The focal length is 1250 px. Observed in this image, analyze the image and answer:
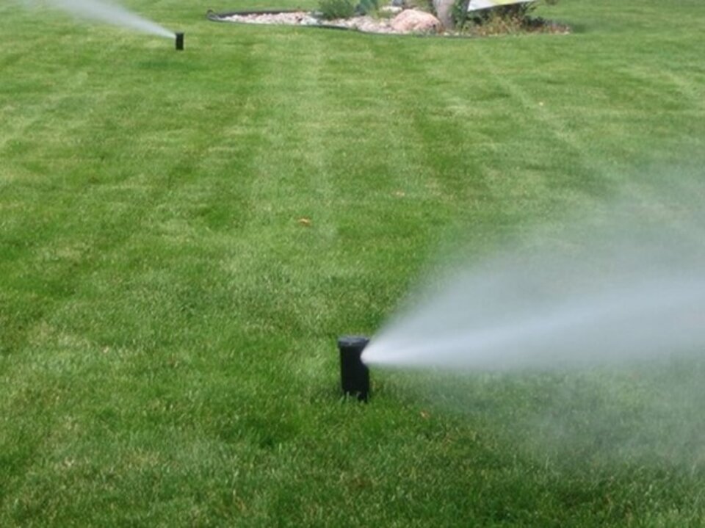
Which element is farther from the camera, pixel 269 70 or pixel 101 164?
pixel 269 70

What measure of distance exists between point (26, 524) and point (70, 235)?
3661 millimetres

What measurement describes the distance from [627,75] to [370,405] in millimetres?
10065

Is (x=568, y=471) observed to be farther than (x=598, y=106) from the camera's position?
No

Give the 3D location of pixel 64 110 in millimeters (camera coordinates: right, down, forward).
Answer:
(-2712, -1444, 11727)

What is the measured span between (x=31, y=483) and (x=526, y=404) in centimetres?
202

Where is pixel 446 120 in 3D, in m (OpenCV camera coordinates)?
(0.87, -1.33, 11.61)

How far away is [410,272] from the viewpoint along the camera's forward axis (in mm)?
6910

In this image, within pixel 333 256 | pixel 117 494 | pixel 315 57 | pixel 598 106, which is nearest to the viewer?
pixel 117 494

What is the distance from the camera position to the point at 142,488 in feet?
14.3

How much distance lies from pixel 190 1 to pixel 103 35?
21.7 feet

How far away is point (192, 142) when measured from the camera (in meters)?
10.5

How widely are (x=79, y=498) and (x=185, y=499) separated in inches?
14.3

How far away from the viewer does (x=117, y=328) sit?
6.00m

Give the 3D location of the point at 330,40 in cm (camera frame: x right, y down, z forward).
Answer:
(-29, -304, 1697)

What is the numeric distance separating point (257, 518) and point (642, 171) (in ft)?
20.3

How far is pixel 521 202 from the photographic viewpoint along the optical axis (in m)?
8.66

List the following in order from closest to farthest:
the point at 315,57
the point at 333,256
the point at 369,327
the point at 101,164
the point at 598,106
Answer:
the point at 369,327 → the point at 333,256 → the point at 101,164 → the point at 598,106 → the point at 315,57

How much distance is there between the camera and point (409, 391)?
208 inches

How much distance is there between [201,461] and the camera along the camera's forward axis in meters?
4.57

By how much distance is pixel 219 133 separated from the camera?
10.9 metres

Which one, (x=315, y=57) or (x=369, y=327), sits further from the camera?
(x=315, y=57)

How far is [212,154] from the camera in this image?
9992 mm
